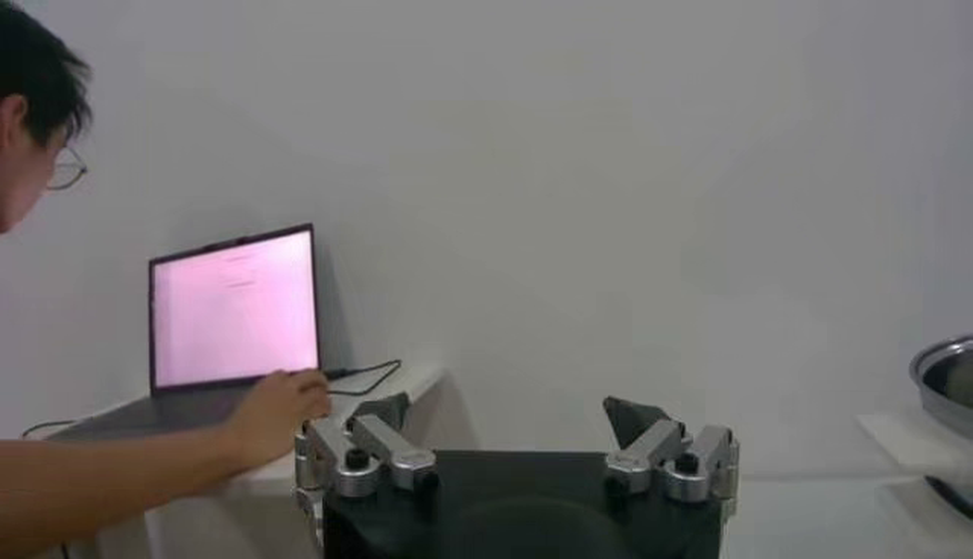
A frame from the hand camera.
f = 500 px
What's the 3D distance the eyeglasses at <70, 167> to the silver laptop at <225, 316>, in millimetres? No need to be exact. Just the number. 507
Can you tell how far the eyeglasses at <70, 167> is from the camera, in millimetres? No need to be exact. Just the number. 996
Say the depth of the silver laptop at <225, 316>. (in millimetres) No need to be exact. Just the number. 851
